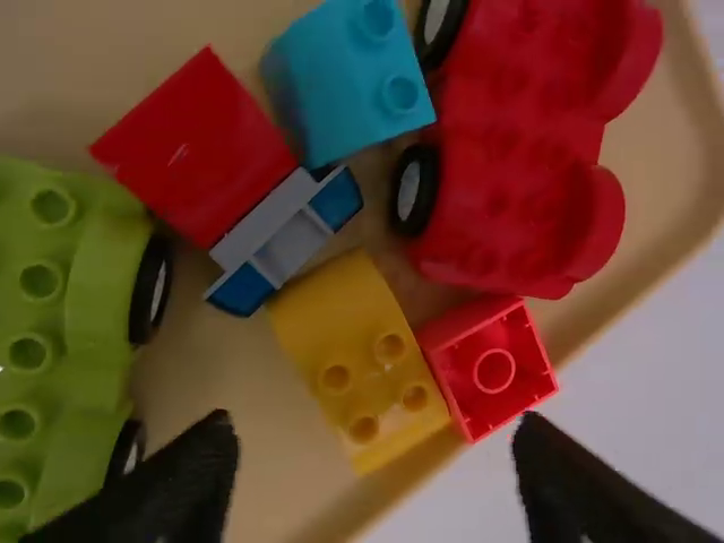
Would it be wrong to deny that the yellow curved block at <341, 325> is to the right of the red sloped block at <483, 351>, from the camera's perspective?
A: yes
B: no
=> B
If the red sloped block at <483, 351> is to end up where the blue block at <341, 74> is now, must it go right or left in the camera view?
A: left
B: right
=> A
